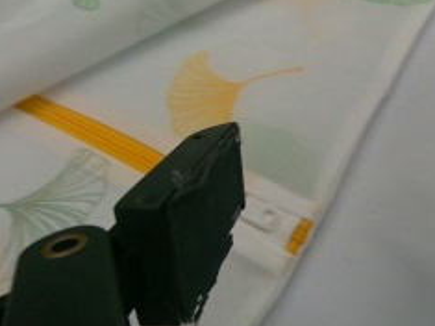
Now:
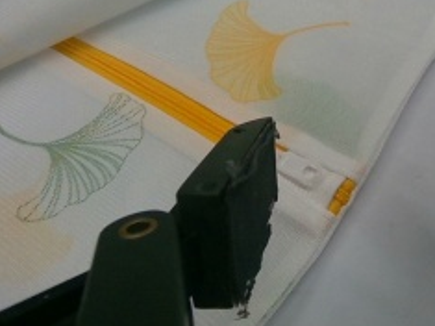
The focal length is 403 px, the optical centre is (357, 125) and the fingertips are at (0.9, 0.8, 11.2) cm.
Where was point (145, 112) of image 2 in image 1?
[108, 165]
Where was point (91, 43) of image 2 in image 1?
[55, 100]
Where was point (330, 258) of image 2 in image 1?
[291, 298]
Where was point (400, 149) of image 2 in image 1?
[354, 188]
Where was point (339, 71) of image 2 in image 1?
[295, 116]
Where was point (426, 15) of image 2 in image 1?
[375, 58]
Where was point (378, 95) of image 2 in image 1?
[332, 137]
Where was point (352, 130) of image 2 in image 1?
[309, 172]
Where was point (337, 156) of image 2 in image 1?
[295, 198]
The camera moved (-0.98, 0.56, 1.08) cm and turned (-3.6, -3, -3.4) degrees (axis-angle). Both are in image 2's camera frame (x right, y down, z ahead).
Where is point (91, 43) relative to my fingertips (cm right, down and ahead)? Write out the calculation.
Match in image 1: (55, 100)
Lens distortion: small
With the camera's turn undone = (55, 100) rotated by (3.6, 3, 3.4) degrees = (87, 59)
Disparity in y = 59 - 43 = 16 px
Pixels from centre = 59 - 125 = -66 px
Depth = (focal length × move down - pixels from centre × move ahead) / disparity = (403 × 0.56 - (-66) × 1.08) / 16 = (225.68 - (-71.28)) / 16 = 296.96 / 16 = 18.6 cm
Right of the camera = (x - centre x) × depth / focal length = (91 - 357) × 18.6 / 403 = -12.3 cm
Down from the camera = (y - centre y) × depth / focal length = (43 - 125) × 18.6 / 403 = -3.8 cm
From the fingertips = (right, down, depth) - fingertips = (-12.3, -3.8, 18.6) - (0.9, 0.8, 11.2) = (-13.2, -4.6, 7.4) cm
Between the fingers? no
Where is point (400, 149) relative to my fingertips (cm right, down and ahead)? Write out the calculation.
Match in image 1: (354, 188)
Lens distortion: small
With the camera's turn undone = (354, 188) rotated by (3.6, 3, 3.4) degrees = (372, 163)
Disparity in x = 372 - 400 = -28 px
Pixels from centre = 372 - 357 = 15 px
Depth = (focal length × move right - pixels from centre × move ahead) / disparity = (403 × (-0.98) - 15 × 1.08) / (-28) = (-394.94 - 16.2) / (-28) = -411.14 / (-28) = 14.7 cm
Right of the camera = (x - centre x) × depth / focal length = (400 - 357) × 14.7 / 403 = 1.6 cm
Down from the camera = (y - centre y) × depth / focal length = (149 - 125) × 14.7 / 403 = 0.9 cm
From the fingertips = (right, down, depth) - fingertips = (1.6, 0.9, 14.7) - (0.9, 0.8, 11.2) = (0.7, 0.1, 3.5) cm
Between the fingers? no
